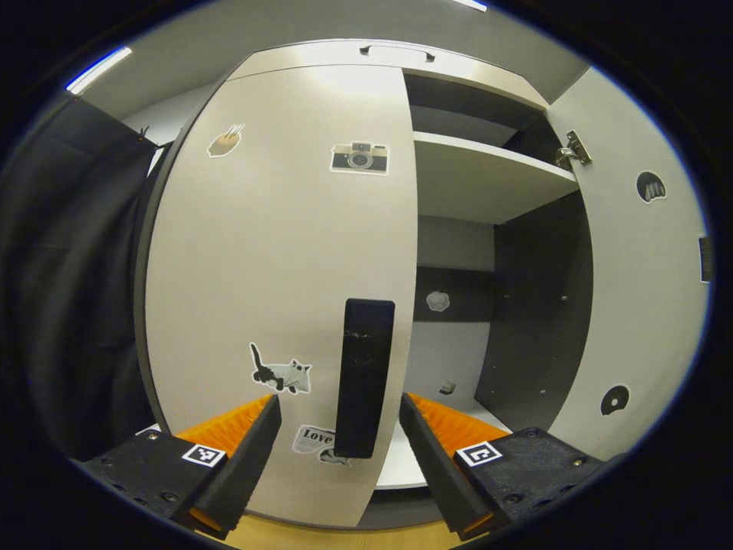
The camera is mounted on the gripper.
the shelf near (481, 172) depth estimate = 263mm
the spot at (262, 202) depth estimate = 182mm
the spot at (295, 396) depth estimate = 173mm
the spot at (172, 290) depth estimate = 173mm
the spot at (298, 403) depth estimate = 172mm
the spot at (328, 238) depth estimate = 182mm
